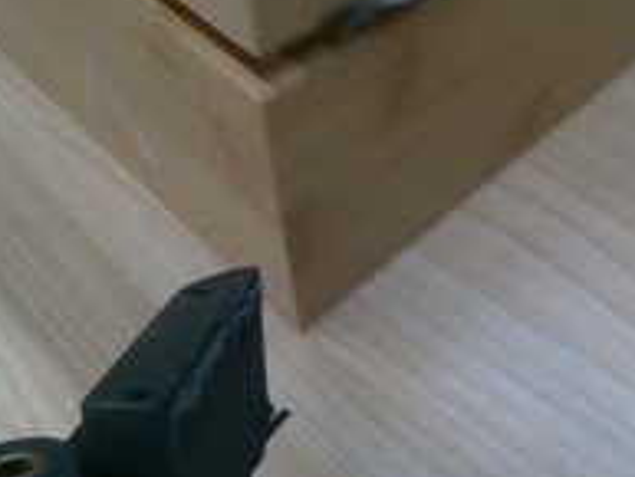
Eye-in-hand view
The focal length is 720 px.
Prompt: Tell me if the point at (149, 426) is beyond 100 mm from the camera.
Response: no

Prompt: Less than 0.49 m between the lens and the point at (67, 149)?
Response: yes

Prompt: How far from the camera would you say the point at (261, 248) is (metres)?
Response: 0.156 m

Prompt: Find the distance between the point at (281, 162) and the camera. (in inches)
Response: 5.0 in

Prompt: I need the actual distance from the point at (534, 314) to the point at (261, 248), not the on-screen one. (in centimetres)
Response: 6.8 cm

